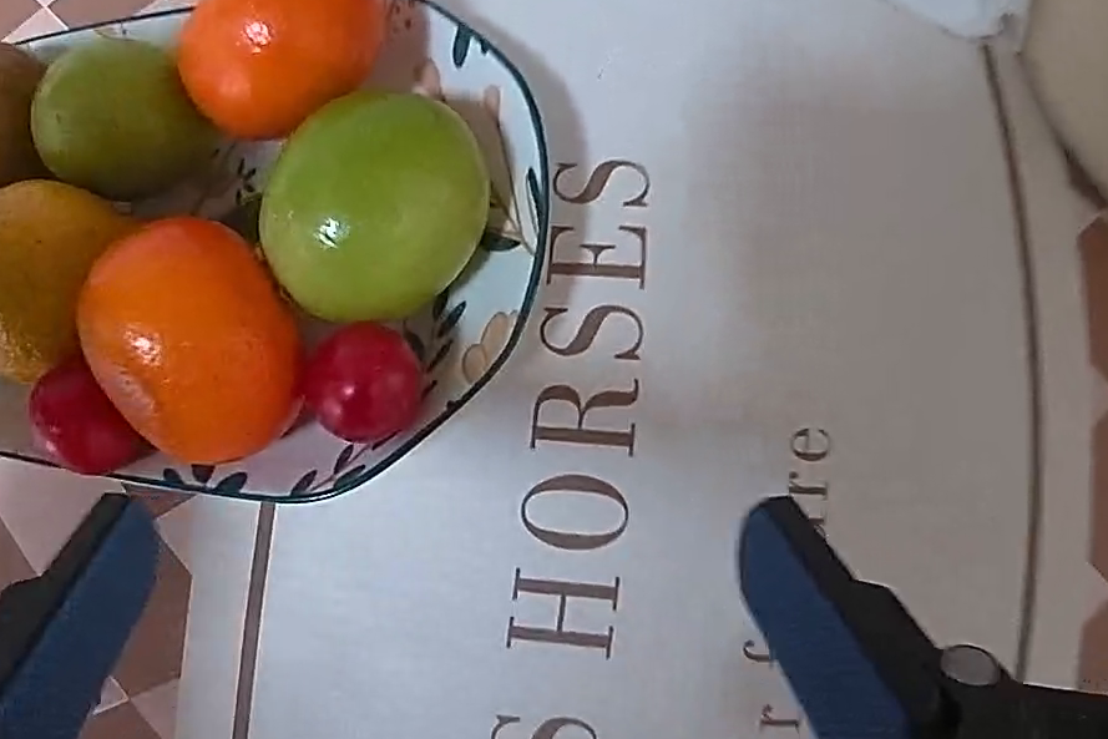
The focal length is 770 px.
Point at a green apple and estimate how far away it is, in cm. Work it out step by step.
Position in the image: (377, 200)
Opposite edges: (374, 92), (374, 319)
Apparent size = 319 - 92 = 227 px
Actual size ~ 5.5 cm
Distance from the camera = focal length * actual size / apparent size = 770 * 5.5 / 227 = 18.7 cm
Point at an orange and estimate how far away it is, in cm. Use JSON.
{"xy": [183, 328], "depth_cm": 16.7}
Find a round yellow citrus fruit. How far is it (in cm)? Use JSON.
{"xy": [24, 249], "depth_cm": 18.6}
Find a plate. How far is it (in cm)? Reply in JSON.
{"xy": [433, 52], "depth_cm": 22.5}
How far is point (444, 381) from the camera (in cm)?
19.3
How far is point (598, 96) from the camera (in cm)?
23.4
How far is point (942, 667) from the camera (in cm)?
6.7
